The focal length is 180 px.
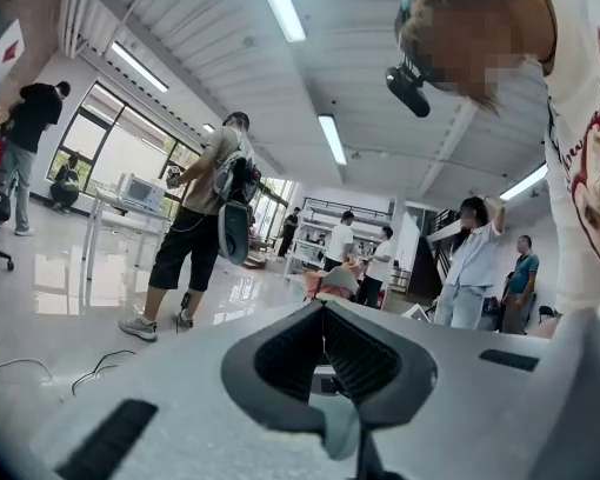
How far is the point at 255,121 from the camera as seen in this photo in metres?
3.02

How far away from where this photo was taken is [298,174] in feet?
16.21

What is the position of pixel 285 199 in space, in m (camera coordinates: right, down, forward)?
(-0.538, -1.432, 6.189)

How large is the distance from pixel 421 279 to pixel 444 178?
480.4cm

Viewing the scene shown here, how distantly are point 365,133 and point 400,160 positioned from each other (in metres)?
0.95

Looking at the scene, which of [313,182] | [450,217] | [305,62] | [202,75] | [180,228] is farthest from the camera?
[450,217]

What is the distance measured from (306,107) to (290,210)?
3.83 meters

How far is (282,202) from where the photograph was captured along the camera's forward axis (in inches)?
243.58

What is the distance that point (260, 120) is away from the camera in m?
2.95

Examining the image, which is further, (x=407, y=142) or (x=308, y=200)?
(x=308, y=200)

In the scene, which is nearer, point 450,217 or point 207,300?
point 207,300

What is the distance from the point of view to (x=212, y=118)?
3.22m

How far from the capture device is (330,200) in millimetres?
5378

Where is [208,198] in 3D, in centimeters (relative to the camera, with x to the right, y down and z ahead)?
(-65.1, -28.0, 118.0)

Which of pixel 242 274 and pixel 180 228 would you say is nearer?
pixel 180 228

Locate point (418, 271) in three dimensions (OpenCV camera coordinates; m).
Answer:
(4.723, 1.395, 6.285)

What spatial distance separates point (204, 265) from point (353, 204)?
4.57m

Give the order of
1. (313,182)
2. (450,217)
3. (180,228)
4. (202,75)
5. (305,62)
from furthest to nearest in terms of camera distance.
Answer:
(450,217)
(313,182)
(202,75)
(305,62)
(180,228)

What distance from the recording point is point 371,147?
2.77 meters

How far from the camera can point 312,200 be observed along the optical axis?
540.0cm

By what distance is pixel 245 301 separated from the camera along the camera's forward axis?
95.62 inches

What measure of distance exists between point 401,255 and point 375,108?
17.435ft

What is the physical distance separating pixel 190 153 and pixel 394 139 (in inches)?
215.97
